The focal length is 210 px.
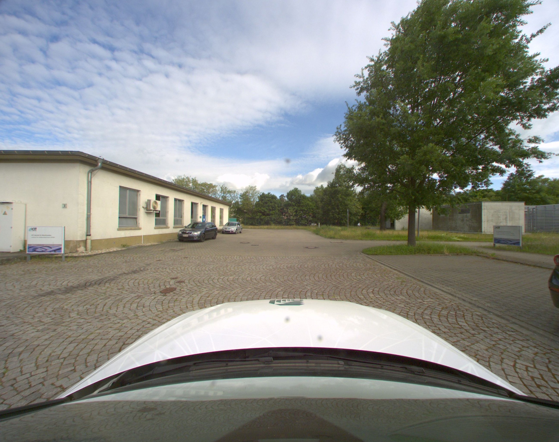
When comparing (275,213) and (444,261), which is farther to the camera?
(275,213)

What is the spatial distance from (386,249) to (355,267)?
392cm

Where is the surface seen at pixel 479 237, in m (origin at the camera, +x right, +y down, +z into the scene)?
(16.73, 1.50, 17.85)

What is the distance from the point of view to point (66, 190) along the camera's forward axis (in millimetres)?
9073

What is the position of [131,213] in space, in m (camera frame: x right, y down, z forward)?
(-8.91, -0.36, 12.23)

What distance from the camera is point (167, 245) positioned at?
1287cm

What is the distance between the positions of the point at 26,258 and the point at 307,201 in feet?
179

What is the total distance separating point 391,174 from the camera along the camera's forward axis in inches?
427

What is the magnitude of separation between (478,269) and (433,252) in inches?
113

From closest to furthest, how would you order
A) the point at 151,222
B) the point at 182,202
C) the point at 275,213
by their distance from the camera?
the point at 151,222 → the point at 182,202 → the point at 275,213

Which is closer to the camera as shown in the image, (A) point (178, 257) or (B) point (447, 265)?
(B) point (447, 265)

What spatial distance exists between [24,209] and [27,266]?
3.80m

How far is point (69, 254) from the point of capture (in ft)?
28.2

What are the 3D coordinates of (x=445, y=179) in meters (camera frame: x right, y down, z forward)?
(7.91, -1.94, 10.23)

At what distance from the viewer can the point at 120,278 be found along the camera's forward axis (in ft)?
18.3

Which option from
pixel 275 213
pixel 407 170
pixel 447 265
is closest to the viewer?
pixel 447 265

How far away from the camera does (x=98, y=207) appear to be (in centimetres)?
995

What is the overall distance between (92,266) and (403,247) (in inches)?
481

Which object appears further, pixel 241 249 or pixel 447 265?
pixel 241 249

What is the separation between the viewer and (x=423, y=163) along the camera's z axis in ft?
25.6

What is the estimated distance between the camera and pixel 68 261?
303 inches

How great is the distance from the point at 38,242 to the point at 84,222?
1790mm

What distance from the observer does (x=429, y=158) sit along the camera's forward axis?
7166 millimetres
